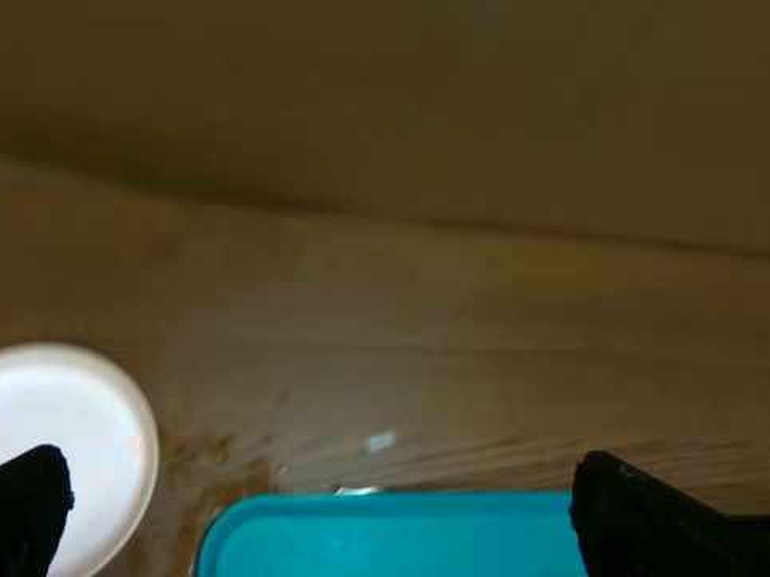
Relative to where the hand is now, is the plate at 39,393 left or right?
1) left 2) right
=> 1
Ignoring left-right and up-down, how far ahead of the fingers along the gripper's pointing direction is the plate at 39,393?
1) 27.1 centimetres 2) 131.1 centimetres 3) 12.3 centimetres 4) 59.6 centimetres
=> 1
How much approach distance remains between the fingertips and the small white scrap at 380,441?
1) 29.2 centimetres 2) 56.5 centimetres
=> 1
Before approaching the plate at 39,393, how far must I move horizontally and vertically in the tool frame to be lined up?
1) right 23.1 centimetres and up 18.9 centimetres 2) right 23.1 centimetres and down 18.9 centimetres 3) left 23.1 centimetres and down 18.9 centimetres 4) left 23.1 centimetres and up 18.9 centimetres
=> 3
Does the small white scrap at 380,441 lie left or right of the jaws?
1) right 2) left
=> 1
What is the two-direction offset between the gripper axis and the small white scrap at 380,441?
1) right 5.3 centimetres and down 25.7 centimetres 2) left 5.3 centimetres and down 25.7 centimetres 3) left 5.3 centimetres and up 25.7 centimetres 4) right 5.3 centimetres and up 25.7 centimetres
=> 1
